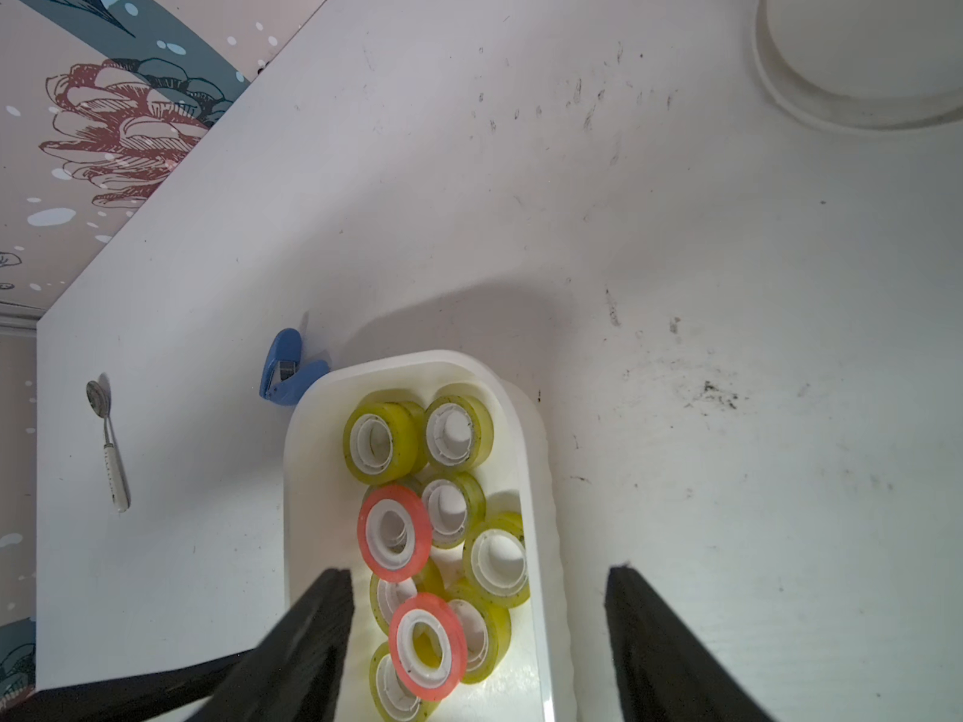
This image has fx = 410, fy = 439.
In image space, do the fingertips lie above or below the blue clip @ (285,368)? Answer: In the image, the fingertips are below the blue clip @ (285,368).
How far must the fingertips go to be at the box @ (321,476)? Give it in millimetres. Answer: 199 mm, roughly.
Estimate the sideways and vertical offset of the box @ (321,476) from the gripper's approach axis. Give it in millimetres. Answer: To line the gripper up with the box @ (321,476) in its own frame, it should move 101 mm to the left and 96 mm down.
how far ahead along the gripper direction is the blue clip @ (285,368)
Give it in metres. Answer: Still 0.239 m.
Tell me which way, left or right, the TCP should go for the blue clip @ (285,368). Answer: Left, I think.
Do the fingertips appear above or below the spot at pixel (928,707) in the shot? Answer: The fingertips appear above the spot at pixel (928,707) in the shot.
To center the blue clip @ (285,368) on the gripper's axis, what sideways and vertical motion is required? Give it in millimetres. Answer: The gripper should go 162 mm to the left and 73 mm down.
